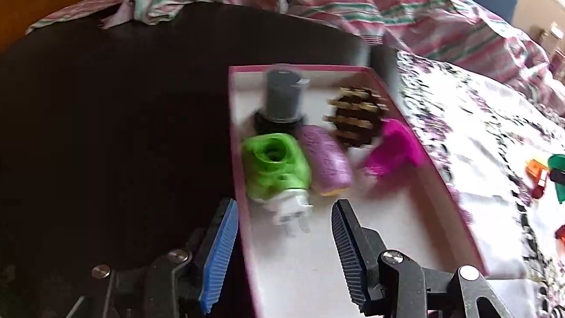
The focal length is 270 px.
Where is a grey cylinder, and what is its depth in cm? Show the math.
Location: (284, 96)
Edge pixels: (278, 123), (289, 66)
Span in the image = sqrt((289 - 278)^2 + (123 - 66)^2) = 58 px
Actual span: about 5.7 cm
Depth = focal length * actual span / span in the image = 270 * 5.7 / 58 = 26.5 cm
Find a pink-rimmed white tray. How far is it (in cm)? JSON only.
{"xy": [308, 287], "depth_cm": 17.6}
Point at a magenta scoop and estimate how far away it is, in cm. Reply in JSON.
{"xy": [392, 150], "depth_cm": 24.3}
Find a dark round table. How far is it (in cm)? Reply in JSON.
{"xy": [91, 135], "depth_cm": 25.5}
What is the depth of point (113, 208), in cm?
20.2
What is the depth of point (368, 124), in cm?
24.9
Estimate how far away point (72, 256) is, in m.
0.160
